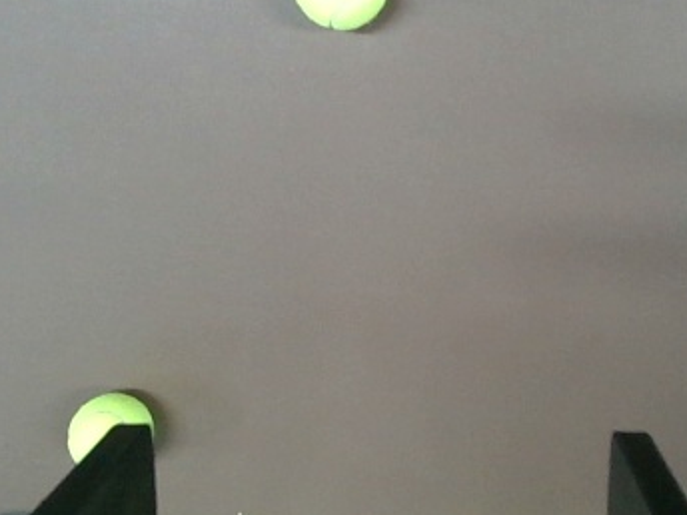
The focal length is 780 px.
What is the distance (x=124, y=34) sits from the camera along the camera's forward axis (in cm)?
62.2

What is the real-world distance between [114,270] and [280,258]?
0.143 m

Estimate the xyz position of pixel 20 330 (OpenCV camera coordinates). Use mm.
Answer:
(-277, 61, 713)

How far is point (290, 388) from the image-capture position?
2.277ft

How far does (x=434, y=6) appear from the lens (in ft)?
1.902

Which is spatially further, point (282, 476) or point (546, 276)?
point (282, 476)

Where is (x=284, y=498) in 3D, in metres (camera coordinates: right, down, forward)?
(-0.050, 0.214, 0.728)

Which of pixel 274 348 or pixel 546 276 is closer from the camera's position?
pixel 546 276

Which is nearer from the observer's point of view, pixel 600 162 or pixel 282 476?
pixel 600 162

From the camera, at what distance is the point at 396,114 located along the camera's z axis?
1.999 ft

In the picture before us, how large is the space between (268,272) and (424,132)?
0.177 meters

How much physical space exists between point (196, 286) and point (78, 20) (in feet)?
0.770

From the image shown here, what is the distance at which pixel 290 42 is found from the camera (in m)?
0.604

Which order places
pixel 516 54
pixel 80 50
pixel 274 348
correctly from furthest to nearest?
pixel 274 348, pixel 80 50, pixel 516 54

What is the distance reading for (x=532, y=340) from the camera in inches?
25.58

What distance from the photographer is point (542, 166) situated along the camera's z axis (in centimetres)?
60.5

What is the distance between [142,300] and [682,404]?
1.540ft

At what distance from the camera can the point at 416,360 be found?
670 millimetres

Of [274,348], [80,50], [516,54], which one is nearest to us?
[516,54]

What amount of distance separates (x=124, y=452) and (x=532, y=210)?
508 mm

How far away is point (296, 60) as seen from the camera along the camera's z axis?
608 millimetres

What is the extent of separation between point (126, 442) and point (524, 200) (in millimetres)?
509

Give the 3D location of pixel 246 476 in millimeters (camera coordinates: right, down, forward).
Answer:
(-84, 194, 727)
